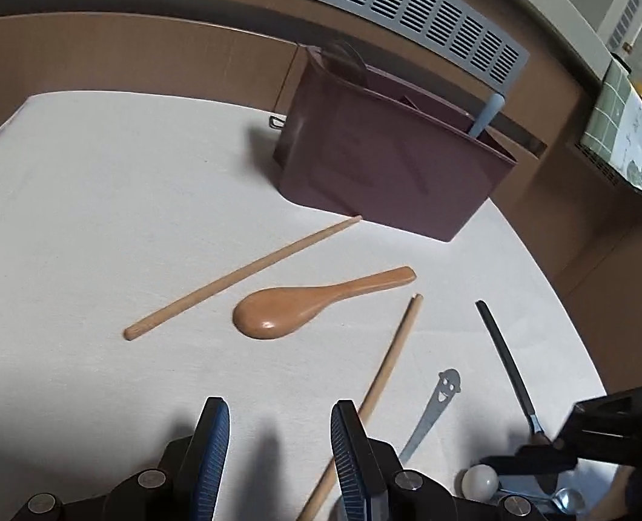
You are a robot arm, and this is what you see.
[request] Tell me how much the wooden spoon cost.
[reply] I can't tell the wooden spoon's price from the photo.
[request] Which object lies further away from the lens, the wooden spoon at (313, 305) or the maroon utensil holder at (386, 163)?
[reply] maroon utensil holder
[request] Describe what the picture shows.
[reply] A black two-fingered gripper is over a white table holding a wooden spoon, two wooden sticks, some metal utensils and a maroon container with utensils inside.
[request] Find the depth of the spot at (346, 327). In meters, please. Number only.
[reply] 0.216
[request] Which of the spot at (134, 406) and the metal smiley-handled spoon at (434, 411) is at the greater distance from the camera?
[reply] metal smiley-handled spoon at (434, 411)
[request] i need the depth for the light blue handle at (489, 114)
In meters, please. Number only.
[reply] 0.324
